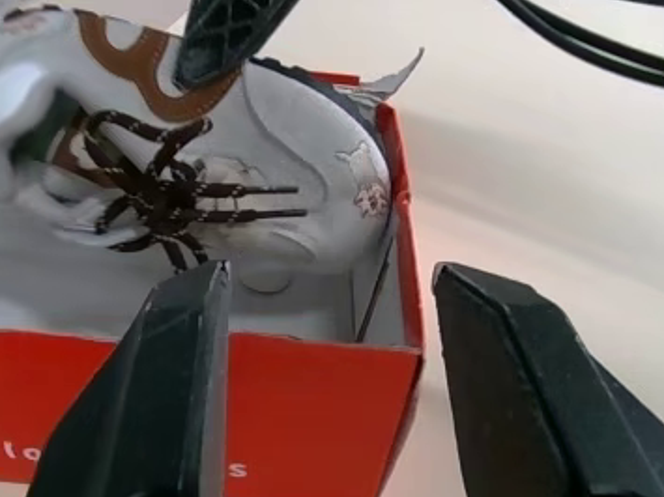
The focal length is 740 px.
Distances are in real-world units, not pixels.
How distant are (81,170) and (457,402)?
20.7cm

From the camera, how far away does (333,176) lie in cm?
26.2

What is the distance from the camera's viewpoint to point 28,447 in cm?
22.0

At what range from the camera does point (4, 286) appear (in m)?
0.287

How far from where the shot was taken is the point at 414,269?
225 millimetres

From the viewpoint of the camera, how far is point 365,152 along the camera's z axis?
0.860ft

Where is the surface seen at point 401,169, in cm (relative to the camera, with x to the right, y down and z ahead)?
(2.5, -3.0, 28.0)

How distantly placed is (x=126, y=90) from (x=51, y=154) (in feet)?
0.125

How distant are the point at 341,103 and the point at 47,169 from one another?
11.0 centimetres

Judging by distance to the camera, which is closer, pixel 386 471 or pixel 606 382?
pixel 606 382

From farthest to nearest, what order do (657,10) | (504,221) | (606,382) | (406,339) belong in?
(657,10) → (504,221) → (406,339) → (606,382)

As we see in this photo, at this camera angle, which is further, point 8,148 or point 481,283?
point 8,148

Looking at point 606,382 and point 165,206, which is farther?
point 165,206

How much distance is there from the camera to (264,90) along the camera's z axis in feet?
0.842

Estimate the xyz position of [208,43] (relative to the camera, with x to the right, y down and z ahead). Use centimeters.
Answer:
(-3.9, -6.4, 22.9)

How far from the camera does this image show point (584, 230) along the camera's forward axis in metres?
0.387

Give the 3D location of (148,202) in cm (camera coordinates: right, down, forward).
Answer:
(-6.8, -1.7, 26.7)

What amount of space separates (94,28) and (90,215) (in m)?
0.068

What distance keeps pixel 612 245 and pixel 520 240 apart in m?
0.048

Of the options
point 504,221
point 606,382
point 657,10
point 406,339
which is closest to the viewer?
point 606,382

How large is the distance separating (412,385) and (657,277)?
0.695 feet

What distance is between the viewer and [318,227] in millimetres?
268

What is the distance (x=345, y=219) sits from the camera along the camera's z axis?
26.6 cm
